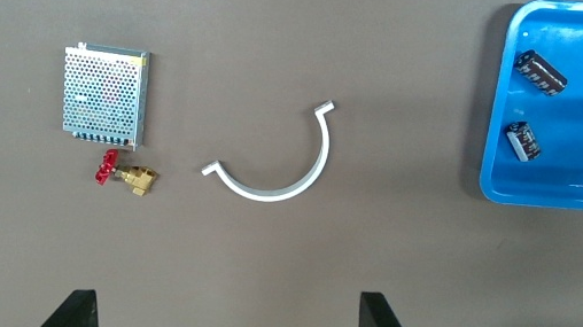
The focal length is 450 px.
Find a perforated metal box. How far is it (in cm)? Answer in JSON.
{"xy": [106, 79], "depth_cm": 57.0}
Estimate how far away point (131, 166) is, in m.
0.634
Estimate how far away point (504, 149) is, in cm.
60.6
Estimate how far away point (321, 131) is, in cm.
58.9
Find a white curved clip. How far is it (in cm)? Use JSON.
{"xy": [269, 195], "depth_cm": 61.7}
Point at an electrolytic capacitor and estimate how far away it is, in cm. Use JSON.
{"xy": [531, 65], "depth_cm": 55.2}
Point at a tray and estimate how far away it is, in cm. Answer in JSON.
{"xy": [575, 172], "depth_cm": 61.0}
